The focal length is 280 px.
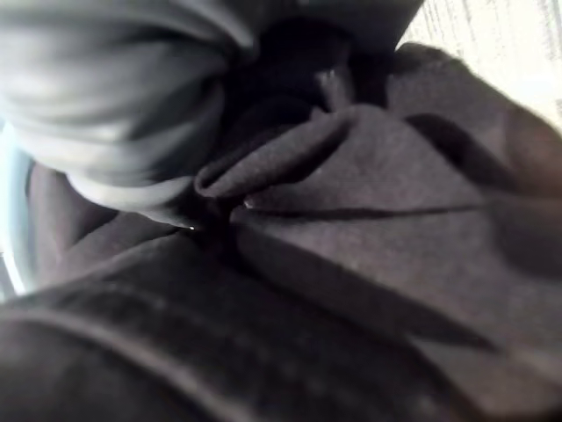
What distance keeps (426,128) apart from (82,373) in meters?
0.086

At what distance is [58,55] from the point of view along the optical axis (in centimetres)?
5.3

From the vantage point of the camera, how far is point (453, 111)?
59 mm

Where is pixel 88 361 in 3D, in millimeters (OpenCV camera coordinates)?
(-34, 26, 53)

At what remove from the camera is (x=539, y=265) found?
0.042m

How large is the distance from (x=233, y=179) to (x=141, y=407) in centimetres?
4.9

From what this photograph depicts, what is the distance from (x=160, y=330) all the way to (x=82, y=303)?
0.015 metres

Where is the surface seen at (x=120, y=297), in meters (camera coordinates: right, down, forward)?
(-0.028, 0.014, 0.054)

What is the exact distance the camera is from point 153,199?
0.224ft

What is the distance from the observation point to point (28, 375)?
0.171ft

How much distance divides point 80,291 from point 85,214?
33 millimetres

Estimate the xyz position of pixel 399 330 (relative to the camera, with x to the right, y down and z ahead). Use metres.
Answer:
(0.024, 0.019, 0.049)

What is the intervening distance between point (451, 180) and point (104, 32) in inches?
2.78

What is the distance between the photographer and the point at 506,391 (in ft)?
0.165

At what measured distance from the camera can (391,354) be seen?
0.169 feet

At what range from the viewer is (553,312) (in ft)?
0.136

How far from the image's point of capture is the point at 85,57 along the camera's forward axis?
51mm

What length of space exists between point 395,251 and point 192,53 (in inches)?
2.15
